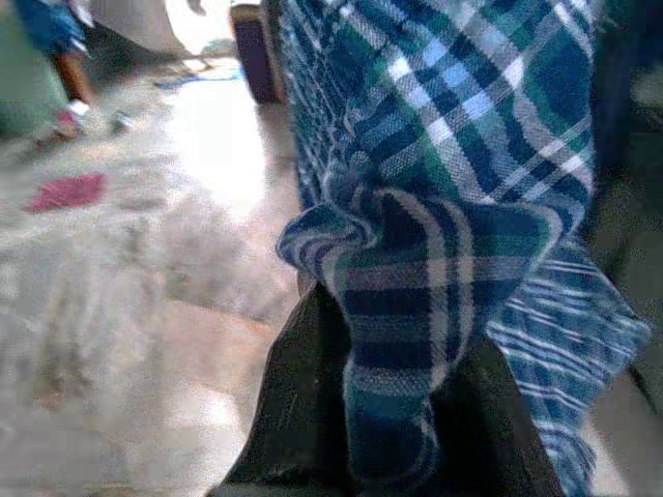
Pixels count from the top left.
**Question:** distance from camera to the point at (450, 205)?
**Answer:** ~2.4in

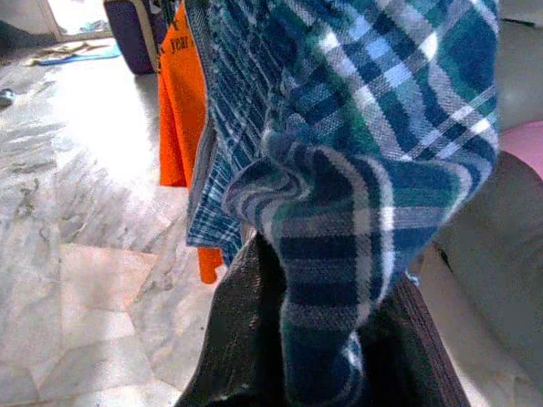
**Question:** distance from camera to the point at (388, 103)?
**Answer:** ~2.6in

